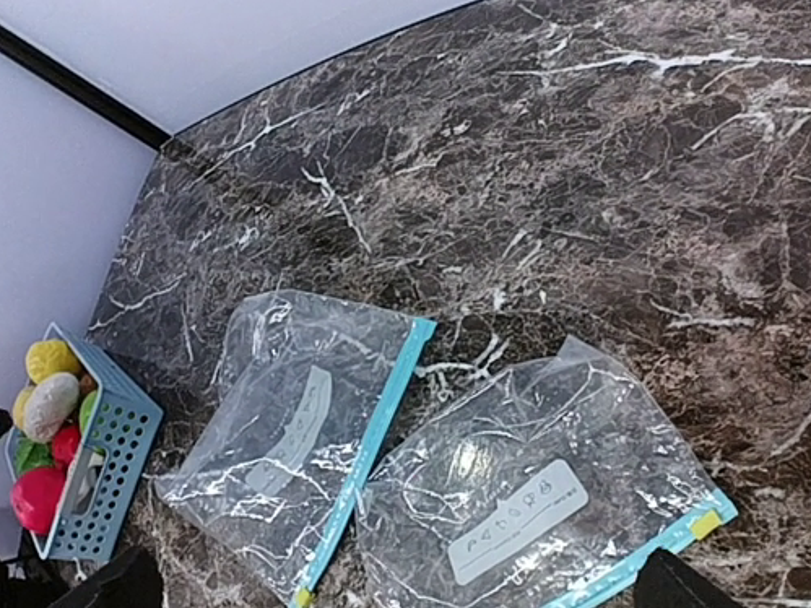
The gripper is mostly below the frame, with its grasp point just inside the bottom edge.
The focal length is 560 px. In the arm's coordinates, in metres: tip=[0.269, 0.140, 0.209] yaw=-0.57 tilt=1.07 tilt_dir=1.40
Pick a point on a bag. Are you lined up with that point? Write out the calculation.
Bag: pixel (527, 504)
Spot straight below the gripper: (638, 567)
Gap right in the picture ≈ -0.052 m
Gap up in the picture ≈ 0.039 m
Picture right, in the arm's axes = (cos(yaw), sin(yaw)) = (cos(-0.57), sin(-0.57)) = (0.842, -0.540)
Picture up, in the arm's axes = (-sin(yaw), cos(yaw)) = (0.540, 0.842)
Move = gap right × picture right + gap up × picture up = -0.052 × (0.842, -0.540) + 0.039 × (0.540, 0.842) = (-0.023, 0.061) m
Goal = tip + move = (0.269, 0.140) + (-0.023, 0.061) = (0.246, 0.201) m
Length of the move = √((-0.023)² + 0.061²) = 0.065 m
Lined up (within 0.02 m)? 0.065 ≥ 0.02, so no
